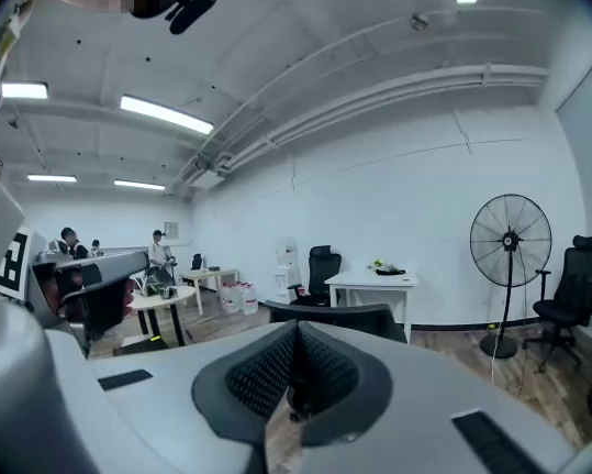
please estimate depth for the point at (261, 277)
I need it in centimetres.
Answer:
329.6 centimetres
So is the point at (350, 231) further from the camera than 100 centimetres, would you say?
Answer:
Yes
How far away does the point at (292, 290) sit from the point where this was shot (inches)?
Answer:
101.2 inches
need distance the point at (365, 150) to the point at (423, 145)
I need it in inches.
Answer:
32.1 inches
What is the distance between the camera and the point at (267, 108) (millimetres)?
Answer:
2524 millimetres
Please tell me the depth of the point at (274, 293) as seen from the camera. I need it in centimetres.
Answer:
309.0 centimetres
